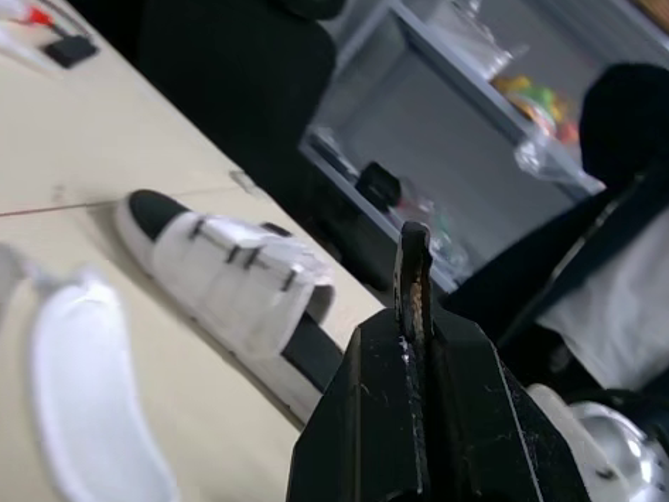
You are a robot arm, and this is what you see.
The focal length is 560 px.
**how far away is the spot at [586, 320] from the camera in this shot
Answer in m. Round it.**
It's about 0.87m away.

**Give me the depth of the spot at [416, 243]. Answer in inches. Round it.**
3in, roughly.

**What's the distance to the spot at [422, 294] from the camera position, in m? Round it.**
Depth: 0.08m.

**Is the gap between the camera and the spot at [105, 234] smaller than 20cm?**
Nope

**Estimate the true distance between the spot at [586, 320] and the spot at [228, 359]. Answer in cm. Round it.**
About 69cm apart.

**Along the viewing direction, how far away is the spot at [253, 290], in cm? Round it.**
About 36cm.

